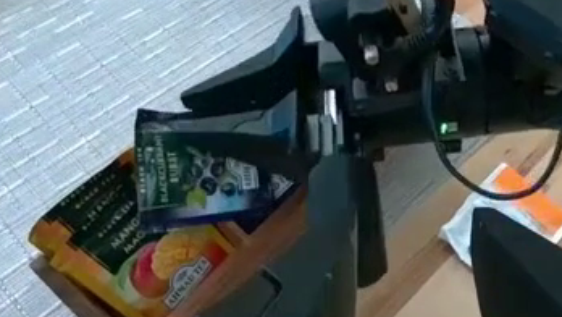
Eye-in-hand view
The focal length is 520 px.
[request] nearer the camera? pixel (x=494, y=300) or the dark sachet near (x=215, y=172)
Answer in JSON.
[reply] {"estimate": "pixel (x=494, y=300)"}
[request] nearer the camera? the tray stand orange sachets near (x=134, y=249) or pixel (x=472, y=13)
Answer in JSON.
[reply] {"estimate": "tray stand orange sachets near (x=134, y=249)"}
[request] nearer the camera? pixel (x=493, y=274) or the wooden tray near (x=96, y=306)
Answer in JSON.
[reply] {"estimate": "pixel (x=493, y=274)"}
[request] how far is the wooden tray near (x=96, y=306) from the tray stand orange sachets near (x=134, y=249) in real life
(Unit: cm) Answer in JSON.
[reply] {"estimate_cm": 3.3}
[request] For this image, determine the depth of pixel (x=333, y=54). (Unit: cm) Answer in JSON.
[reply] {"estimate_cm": 25.0}
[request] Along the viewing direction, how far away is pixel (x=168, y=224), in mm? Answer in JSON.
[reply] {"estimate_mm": 299}
